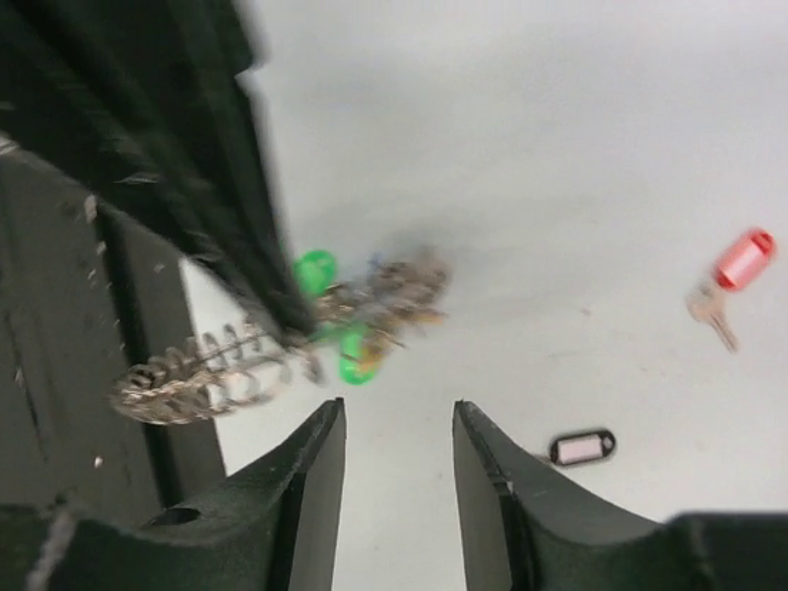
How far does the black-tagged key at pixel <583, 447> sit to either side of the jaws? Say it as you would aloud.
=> twelve centimetres right
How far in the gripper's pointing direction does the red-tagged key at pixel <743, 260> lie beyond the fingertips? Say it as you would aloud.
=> twenty centimetres
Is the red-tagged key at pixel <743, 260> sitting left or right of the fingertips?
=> right
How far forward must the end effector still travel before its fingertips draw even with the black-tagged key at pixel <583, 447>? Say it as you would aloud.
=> eleven centimetres
